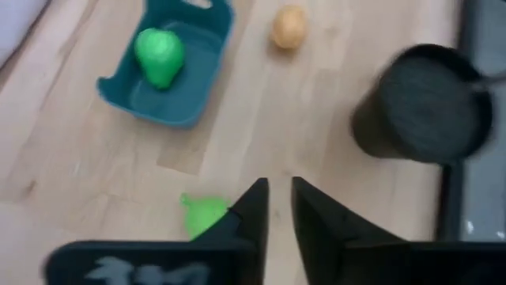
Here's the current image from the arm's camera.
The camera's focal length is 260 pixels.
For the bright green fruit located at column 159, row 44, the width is 4.8 centimeters.
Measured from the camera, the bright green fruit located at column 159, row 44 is 26.7 centimeters away.
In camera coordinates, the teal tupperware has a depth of 30.1 centimeters.
